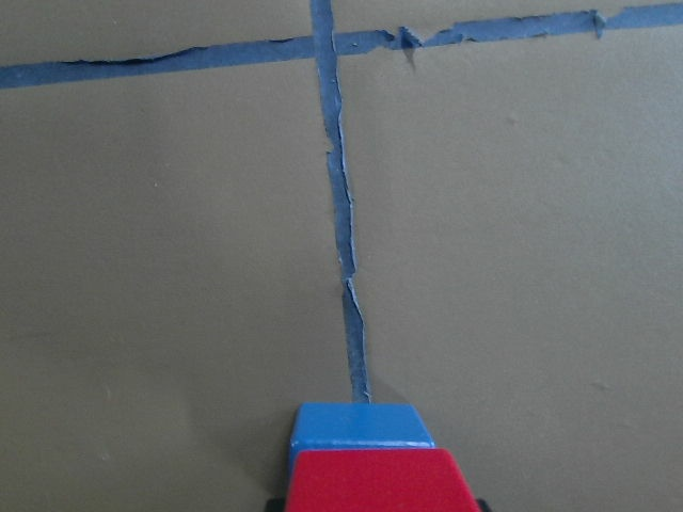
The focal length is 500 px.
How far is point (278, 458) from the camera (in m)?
0.219
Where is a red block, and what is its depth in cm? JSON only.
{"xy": [333, 480], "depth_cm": 13.9}
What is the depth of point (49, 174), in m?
0.217
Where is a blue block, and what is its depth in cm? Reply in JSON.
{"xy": [326, 426], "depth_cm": 19.0}
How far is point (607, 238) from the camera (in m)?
0.225
